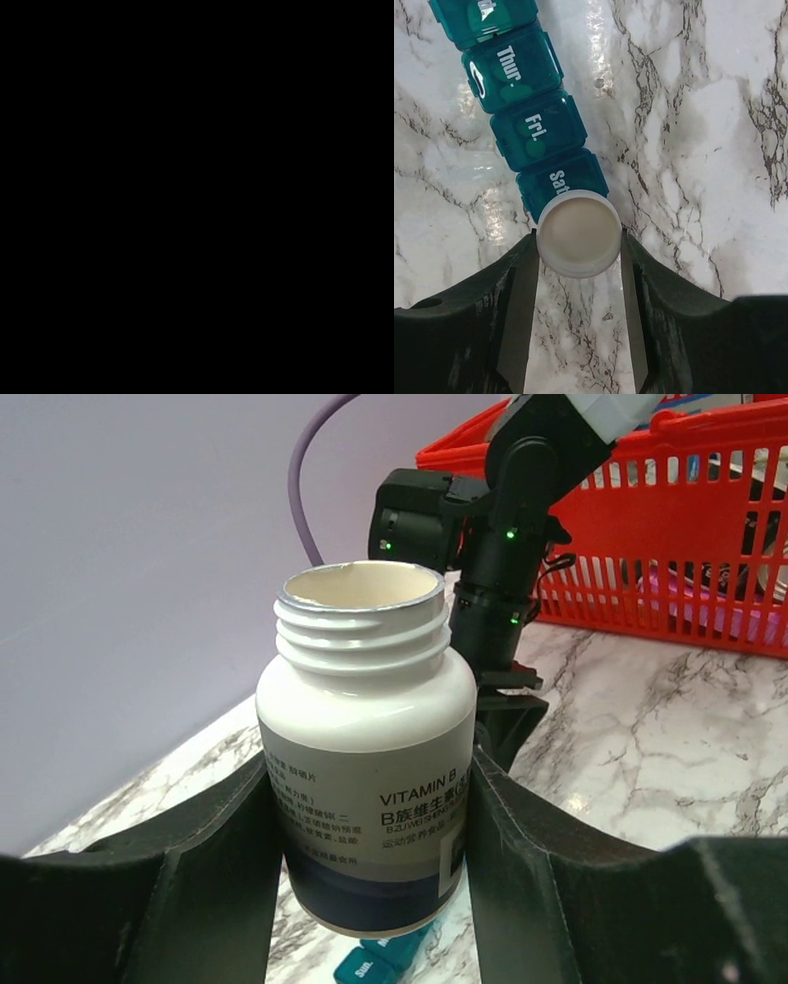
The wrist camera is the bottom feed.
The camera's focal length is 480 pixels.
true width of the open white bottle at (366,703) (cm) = 4.6
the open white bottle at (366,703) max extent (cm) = 9.1
